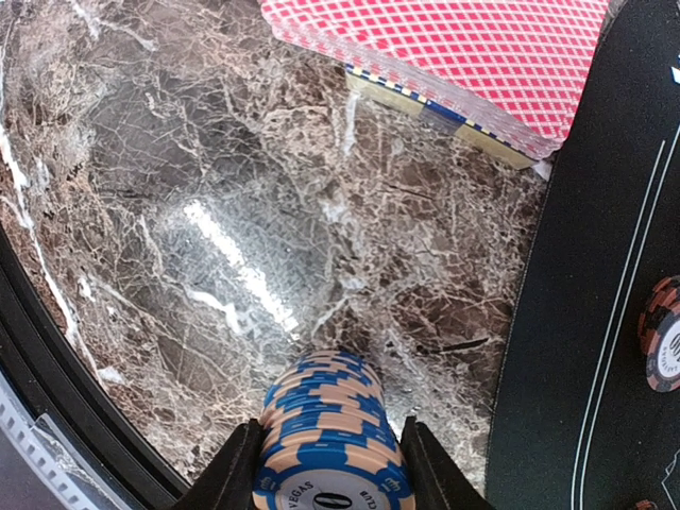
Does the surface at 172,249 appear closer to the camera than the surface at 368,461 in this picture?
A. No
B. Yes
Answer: A. No
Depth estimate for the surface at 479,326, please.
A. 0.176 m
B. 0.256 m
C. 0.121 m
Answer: C. 0.121 m
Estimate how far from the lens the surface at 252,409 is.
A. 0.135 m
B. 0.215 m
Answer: A. 0.135 m
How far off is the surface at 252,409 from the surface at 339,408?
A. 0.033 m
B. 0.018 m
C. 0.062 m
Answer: C. 0.062 m
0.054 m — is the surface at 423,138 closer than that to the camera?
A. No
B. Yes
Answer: A. No
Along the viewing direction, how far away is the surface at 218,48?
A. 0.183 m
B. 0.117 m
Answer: B. 0.117 m
